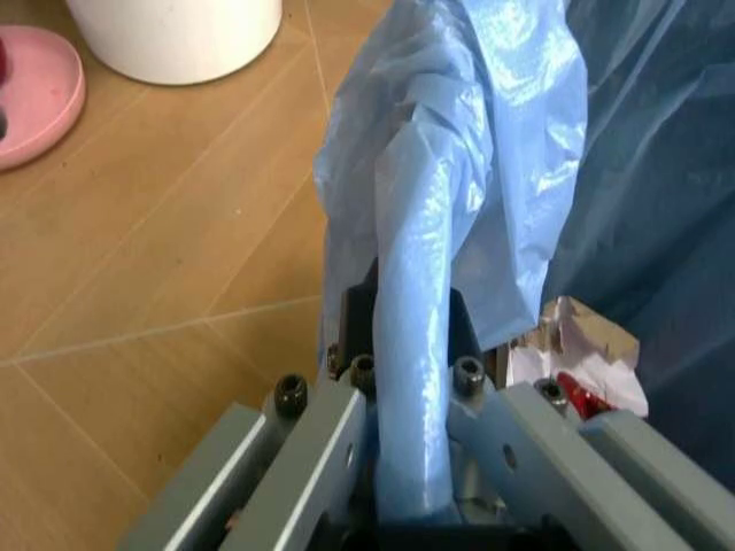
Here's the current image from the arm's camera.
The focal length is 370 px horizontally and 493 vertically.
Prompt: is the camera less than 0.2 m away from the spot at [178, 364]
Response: No.

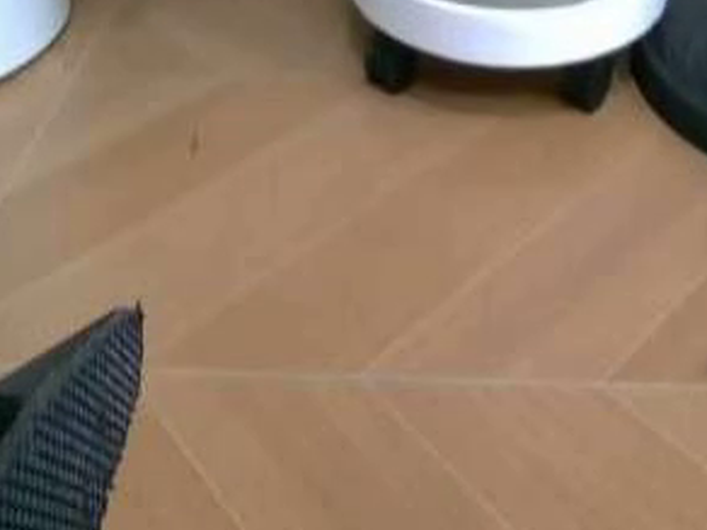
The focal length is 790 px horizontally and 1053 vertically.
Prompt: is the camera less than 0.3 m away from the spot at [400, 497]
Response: No.

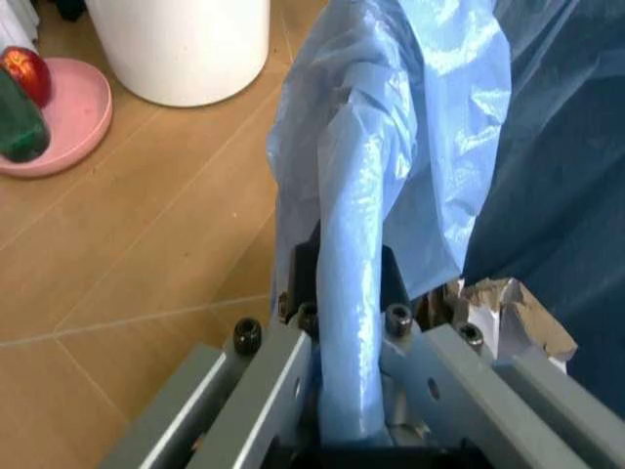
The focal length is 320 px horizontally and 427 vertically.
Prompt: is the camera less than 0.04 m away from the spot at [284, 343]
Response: No.

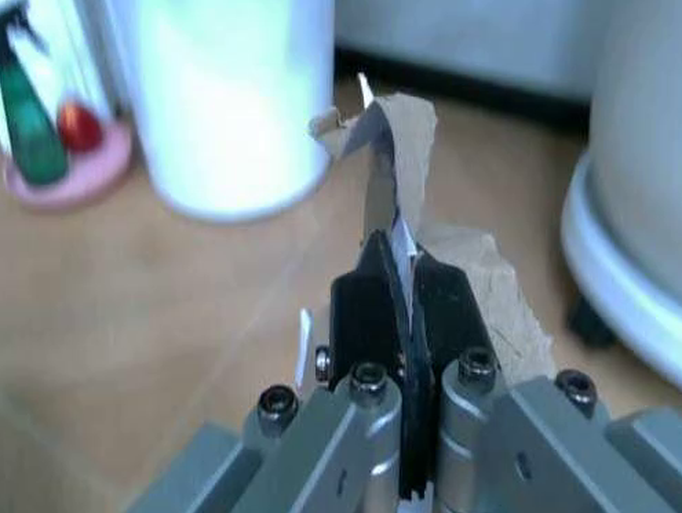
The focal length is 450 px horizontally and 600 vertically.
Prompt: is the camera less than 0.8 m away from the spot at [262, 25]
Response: Yes.

